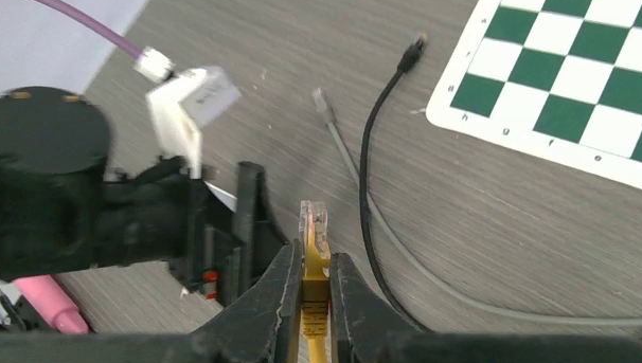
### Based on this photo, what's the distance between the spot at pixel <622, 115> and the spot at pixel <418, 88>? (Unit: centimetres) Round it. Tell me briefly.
17 cm

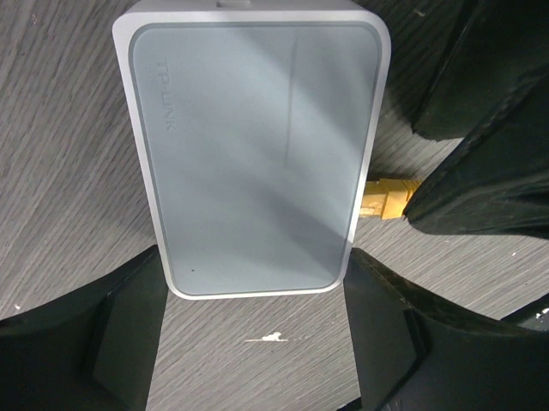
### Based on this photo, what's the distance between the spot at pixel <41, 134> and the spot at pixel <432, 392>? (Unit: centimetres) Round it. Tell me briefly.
13 cm

